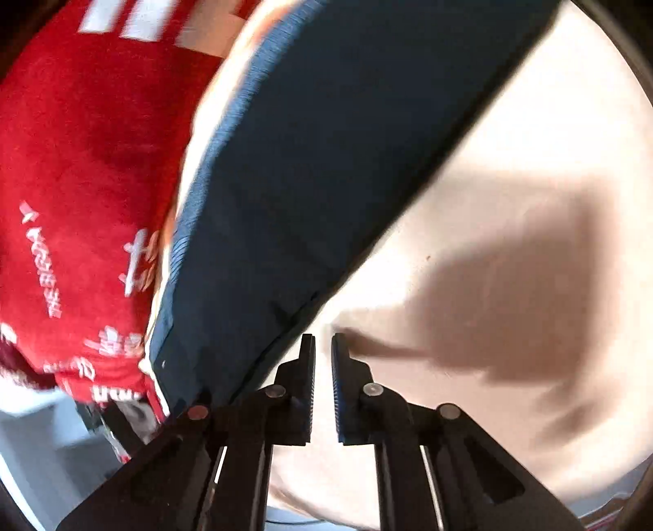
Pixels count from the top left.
**Which is the more faraway one, the surface at (260, 434) or the surface at (169, 166)? Use a full sentence.**
Of the surface at (260, 434) and the surface at (169, 166), the more remote from the camera is the surface at (169, 166).

**So which is further, the surface at (514, 225) or the surface at (203, 284)? Use a full sentence.**
Of the surface at (514, 225) and the surface at (203, 284), the one sitting further away is the surface at (203, 284).

**dist the surface at (203, 284) to the surface at (514, 225)? No need to be exact. Use a full sentence.**
Going straight from the surface at (203, 284) to the surface at (514, 225) covers 0.24 m.

**How far is the surface at (500, 460) from me, looking through this camera? No need to be exact. Use a full sentence.**
The surface at (500, 460) lies at roughly 0.04 m from the camera.

**Which is farther out, the surface at (510, 181) or the surface at (197, 276)? Use a full sentence.**
Between the surface at (510, 181) and the surface at (197, 276), the more distant from the lens is the surface at (197, 276).

**Can you measure the surface at (500, 460) to the surface at (169, 166)? No need to be exact. Use a full sentence.**
The segment joining the surface at (500, 460) and the surface at (169, 166) has a length of 0.32 m.

**Measure the straight-line distance from the surface at (260, 434) to the surface at (510, 181). No need to be exact. Use a full sentence.**
The surface at (260, 434) and the surface at (510, 181) are 0.13 m apart.

